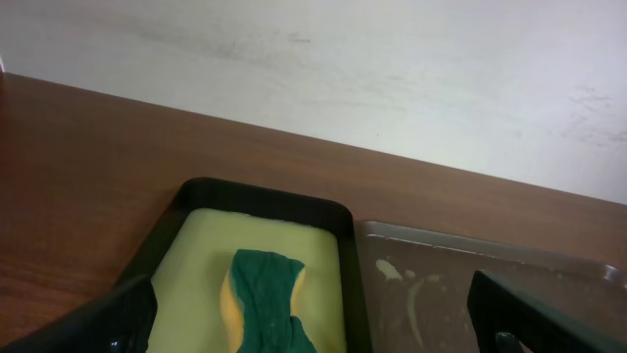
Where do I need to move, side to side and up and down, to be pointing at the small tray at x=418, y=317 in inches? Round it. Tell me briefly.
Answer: About 4 inches to the right and 7 inches down.
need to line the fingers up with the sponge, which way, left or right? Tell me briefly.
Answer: Should be left.
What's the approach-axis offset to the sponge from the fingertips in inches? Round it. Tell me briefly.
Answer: 5 inches ahead.
